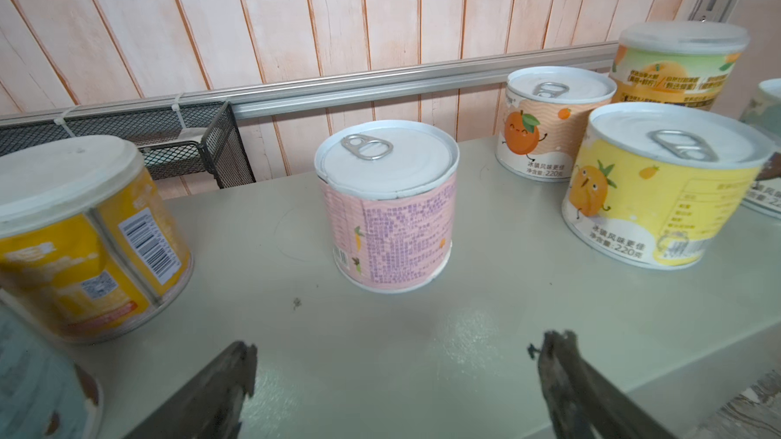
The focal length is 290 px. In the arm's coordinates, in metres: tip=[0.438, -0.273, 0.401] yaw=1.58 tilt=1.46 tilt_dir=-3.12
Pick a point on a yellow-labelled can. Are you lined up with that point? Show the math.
Yellow-labelled can: at (87, 251)
Where the gripper would land if lowered vertically: (395, 413)
Error right in the picture ≈ -0.127 m
Error up in the picture ≈ 0.039 m
Picture right, in the arm's axes = (cos(yaw), sin(yaw)) = (cos(1.58), sin(1.58)) = (-0.009, 1.000)
Picture up, in the arm's axes = (-sin(yaw), cos(yaw)) = (-1.000, -0.009)
Move = error right · picture right + error up · picture up = -0.127 · (-0.009, 1.000) + 0.039 · (-1.000, -0.009) = (-0.038, -0.127) m
New position = tip + move = (0.438, -0.273) + (-0.038, -0.127) = (0.400, -0.400) m
Distance to move = √((-0.038)² + (-0.127)²) = 0.133 m
Lined up (within 0.02 m)? 0.133 ≥ 0.02, so no
